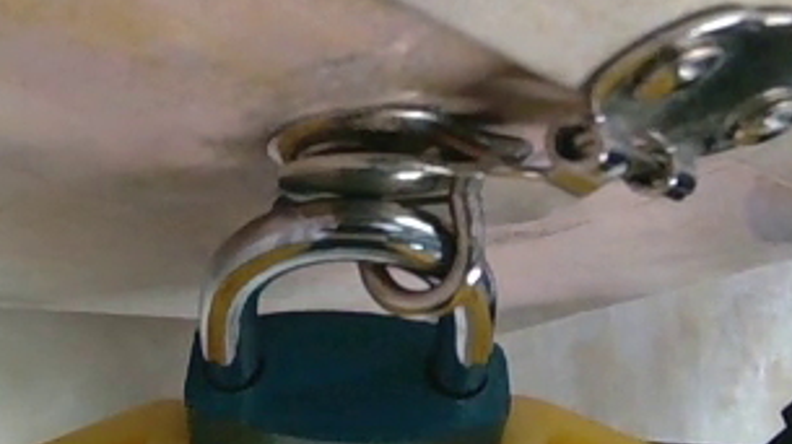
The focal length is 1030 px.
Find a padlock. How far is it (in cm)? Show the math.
Pixel: (346, 429)
Endpoints: (185, 388), (507, 388)
Apparent size = 507 - 185 = 322 px
True size ~ 2.6 cm
Distance from the camera = focal length * true size / apparent size = 1030 * 2.6 / 322 = 8.3 cm
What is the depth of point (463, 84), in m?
0.067
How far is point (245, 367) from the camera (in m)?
0.079
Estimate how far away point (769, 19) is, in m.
0.059
